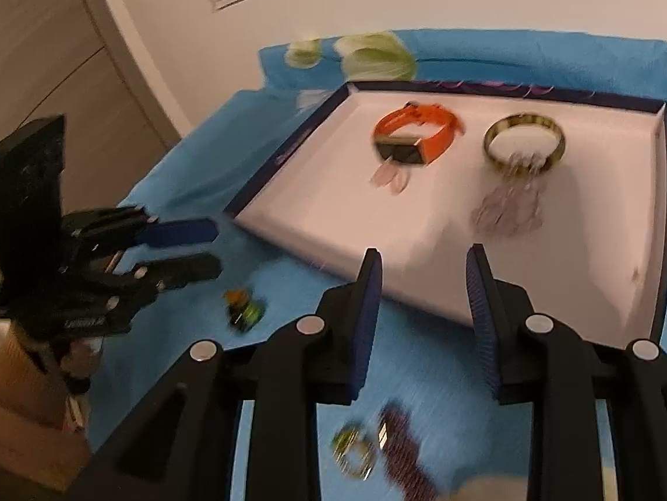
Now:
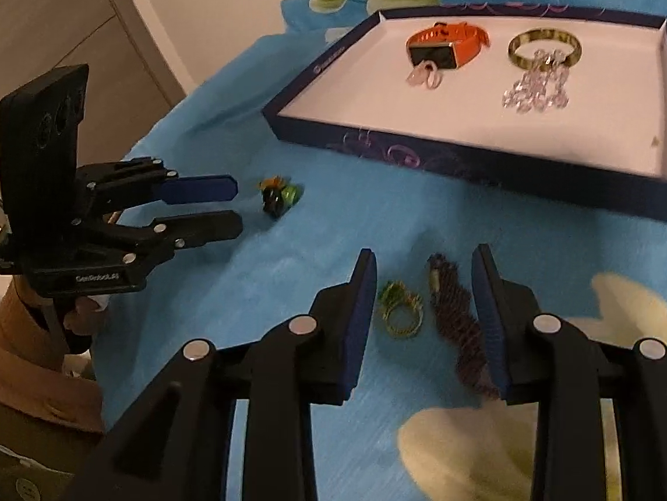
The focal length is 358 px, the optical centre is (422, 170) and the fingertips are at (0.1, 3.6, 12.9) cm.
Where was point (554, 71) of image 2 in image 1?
[531, 179]
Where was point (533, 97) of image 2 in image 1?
[507, 213]
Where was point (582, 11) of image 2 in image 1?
[568, 94]
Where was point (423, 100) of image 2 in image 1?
[387, 206]
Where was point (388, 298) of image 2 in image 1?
[344, 442]
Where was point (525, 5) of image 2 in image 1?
[504, 85]
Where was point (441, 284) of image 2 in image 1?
[391, 435]
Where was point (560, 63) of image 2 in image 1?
[539, 169]
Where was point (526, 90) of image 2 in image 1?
[499, 203]
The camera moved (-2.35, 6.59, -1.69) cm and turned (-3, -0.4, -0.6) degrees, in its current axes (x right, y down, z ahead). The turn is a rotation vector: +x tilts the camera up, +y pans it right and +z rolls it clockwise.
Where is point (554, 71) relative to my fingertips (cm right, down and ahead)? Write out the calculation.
In image 1: (531, 179)
Lens distortion: too large to triangulate
Depth ~ 24.1 cm
Right of the camera ~ 9.6 cm
Down from the camera ~ -7.2 cm
Offset = (right, down, depth) - fingertips = (9.6, -7.2, 24.1) - (0.1, 3.6, 12.9) = (9.5, -10.8, 11.2) cm
If I closed now, would that point be between the fingertips? no
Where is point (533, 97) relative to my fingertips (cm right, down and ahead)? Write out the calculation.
In image 1: (507, 213)
Lens distortion: small
Corrected for the turn = (507, 213) rotated by (3, 0.4, 0.6) degrees = (509, 195)
Parallax in y = 195 - 97 = 98 px
Pixels from centre = 195 - 170 = 25 px
Depth = (focal length * move down - pixels from centre * move ahead) / parallax = (358 * 6.59 - 25 * (-1.69)) / 98 = (2359.22 - (-42.25)) / 98 = 2401.47 / 98 = 24.5 cm
Right of the camera ~ 8.0 cm
Down from the camera ~ -5.2 cm
Offset = (right, down, depth) - fingertips = (8.0, -5.2, 24.5) - (0.1, 3.6, 12.9) = (7.9, -8.8, 11.6) cm
If I closed now, would that point be between the fingertips? no
